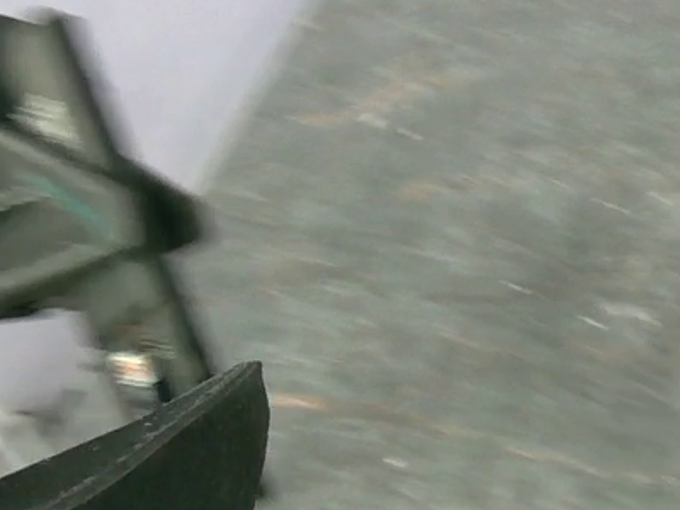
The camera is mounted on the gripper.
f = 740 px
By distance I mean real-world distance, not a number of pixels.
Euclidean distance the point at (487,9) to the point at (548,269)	0.251 m
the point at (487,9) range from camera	0.581 m
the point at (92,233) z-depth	0.213 m
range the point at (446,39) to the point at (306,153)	0.153 m
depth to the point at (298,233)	0.611 m
